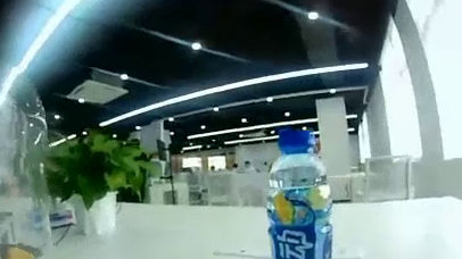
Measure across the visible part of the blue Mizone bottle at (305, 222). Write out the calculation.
Real span ≈ 6.4 cm
Opposite edges: (269, 224), (332, 222)
Span in pixels = √((332 - 269)² + (224 - 222)²) = 63 px
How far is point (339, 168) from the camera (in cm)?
498.3
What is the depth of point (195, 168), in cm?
498.8
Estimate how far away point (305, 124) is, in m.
5.293
